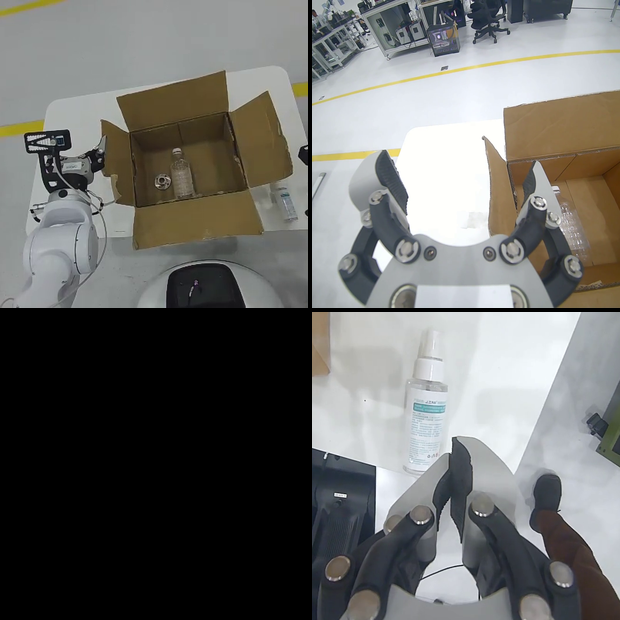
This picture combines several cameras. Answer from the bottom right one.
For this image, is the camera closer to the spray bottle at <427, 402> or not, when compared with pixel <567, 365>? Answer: Yep
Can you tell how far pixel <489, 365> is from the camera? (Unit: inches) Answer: About 9 in
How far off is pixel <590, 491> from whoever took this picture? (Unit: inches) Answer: About 39 in
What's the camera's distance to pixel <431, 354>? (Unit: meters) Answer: About 0.20 m
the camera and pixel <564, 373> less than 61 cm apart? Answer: Nope
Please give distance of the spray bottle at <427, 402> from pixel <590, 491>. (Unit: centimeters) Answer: About 98 cm
